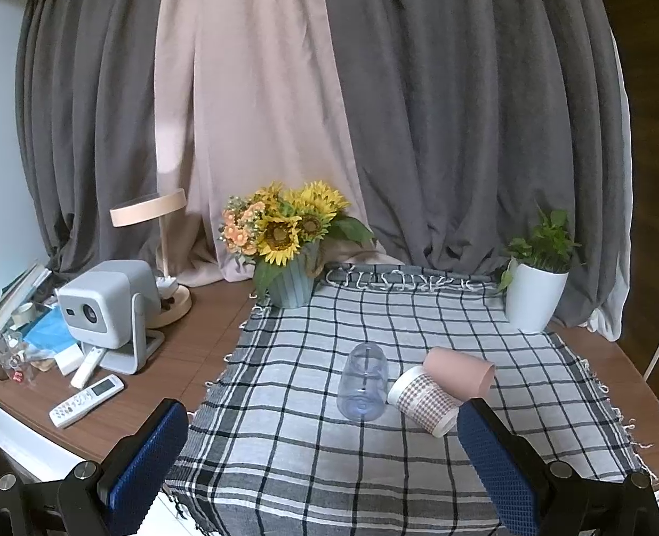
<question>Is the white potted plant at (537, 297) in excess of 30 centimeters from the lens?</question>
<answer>yep</answer>
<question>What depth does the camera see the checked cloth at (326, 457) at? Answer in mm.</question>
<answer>approx. 374 millimeters</answer>
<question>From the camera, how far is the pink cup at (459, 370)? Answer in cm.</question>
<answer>approx. 44.7 centimeters</answer>
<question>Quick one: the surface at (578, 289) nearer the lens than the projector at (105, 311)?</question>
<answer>nope</answer>
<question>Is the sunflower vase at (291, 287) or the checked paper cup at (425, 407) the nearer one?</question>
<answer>the checked paper cup</answer>
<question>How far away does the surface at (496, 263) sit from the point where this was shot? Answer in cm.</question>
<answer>approx. 79.8 centimeters</answer>
